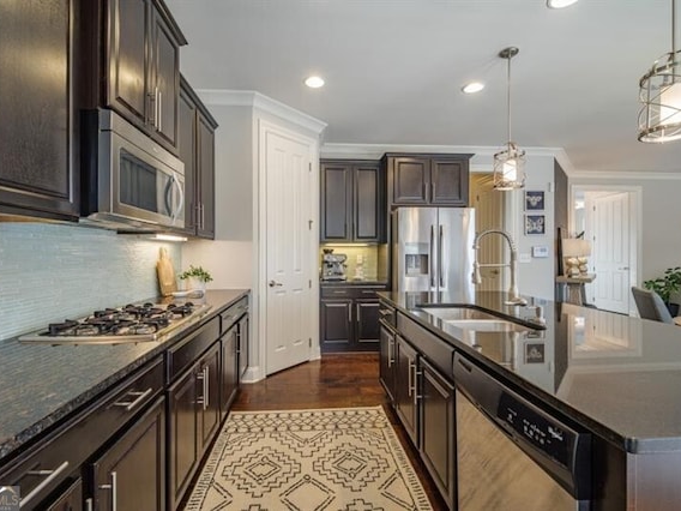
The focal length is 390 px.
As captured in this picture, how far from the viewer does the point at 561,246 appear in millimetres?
5959

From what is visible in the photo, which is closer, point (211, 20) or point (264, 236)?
point (211, 20)

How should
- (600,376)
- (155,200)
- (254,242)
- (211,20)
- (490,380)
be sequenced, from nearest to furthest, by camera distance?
(600,376), (490,380), (155,200), (211,20), (254,242)

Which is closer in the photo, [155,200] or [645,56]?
[155,200]

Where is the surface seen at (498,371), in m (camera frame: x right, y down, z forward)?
(0.48, 0.36, 1.20)

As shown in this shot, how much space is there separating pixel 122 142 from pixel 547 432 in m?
1.73

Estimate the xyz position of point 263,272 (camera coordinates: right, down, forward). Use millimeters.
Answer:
(-776, 173, 3830)

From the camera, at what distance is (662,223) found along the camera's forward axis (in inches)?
291

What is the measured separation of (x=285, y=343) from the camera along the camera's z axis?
4.11 meters

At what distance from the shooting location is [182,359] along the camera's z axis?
174 centimetres

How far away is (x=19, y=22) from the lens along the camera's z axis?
1.10m

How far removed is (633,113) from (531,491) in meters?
4.80

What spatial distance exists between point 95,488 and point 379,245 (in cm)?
472

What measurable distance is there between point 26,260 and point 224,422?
68.9 inches

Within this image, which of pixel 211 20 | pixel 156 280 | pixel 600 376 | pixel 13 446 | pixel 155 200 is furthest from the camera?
pixel 156 280

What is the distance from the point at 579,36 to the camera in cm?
279

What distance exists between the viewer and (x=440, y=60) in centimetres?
309

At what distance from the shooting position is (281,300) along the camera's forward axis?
404 centimetres

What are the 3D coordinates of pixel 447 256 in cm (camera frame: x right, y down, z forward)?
(134, 1, 489)

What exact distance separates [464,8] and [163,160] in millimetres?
2036

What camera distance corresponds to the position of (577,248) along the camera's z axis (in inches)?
227

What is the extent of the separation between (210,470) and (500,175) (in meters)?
2.90
